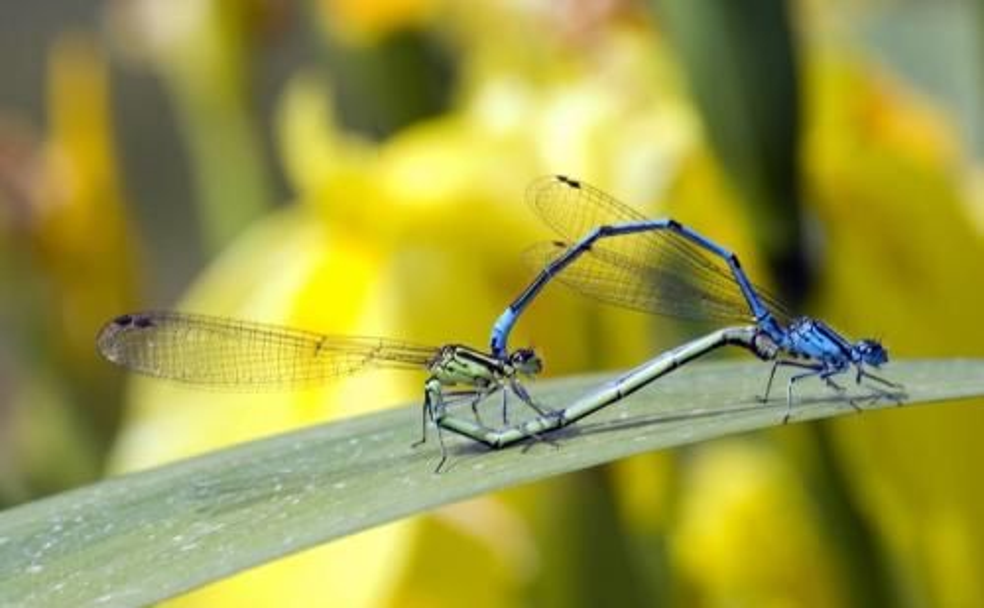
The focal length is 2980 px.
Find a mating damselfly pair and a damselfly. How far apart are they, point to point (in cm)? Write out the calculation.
Mating damselfly pair: at (475, 376), depth ≈ 18.3 cm
Damselfly: at (306, 359), depth ≈ 19.4 cm
Difference across the image ≈ 1.1 cm
Depth difference = 19.4 − 18.3 = 1.1 cm
Distance = √(difference across the image² + depth difference²) = √(1.1² + 1.1²) = 1.6 cm
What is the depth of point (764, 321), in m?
0.187
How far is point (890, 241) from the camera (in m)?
0.233
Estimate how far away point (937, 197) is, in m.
0.237
